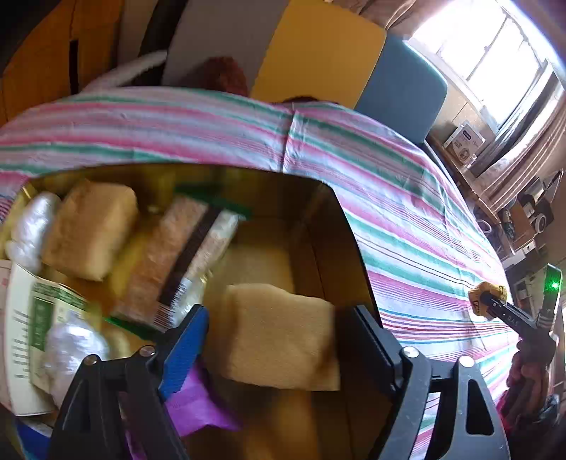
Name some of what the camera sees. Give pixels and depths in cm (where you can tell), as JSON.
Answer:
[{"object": "sponge", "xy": [279, 335], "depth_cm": 9.6}, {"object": "green-and-white carton", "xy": [26, 331]}, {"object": "snack packet", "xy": [176, 262], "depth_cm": 11.3}]

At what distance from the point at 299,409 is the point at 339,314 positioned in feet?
0.248

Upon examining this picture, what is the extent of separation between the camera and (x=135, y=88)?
24.0 centimetres

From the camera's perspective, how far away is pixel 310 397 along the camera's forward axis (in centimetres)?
12.1

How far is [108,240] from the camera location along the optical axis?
10.9 centimetres

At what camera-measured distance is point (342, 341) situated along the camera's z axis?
0.103 m

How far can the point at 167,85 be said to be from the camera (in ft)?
1.905

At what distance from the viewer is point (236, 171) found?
0.142 metres

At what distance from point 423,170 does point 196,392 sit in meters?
0.447

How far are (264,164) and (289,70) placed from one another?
0.614m

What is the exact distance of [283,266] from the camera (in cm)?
16.8

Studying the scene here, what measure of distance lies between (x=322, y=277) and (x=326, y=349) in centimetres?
6.9

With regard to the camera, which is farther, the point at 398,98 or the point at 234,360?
the point at 398,98

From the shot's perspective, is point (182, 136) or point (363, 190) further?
point (363, 190)

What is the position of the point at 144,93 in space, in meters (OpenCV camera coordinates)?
(-0.218, -0.249, 0.238)

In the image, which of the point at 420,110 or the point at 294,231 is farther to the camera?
the point at 420,110

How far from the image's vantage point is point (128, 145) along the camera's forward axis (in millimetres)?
185

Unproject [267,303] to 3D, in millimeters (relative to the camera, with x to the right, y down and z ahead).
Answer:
(-5, 27, 102)
